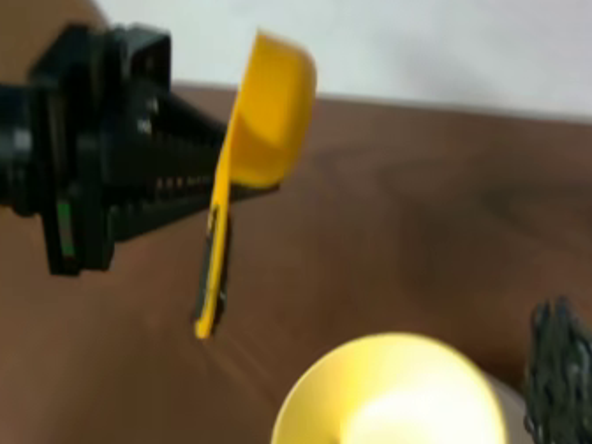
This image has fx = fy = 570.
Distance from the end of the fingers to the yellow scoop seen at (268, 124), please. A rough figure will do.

Distance from the claw tips to the yellow scoop seen at (268, 124) is estimated at 13cm.

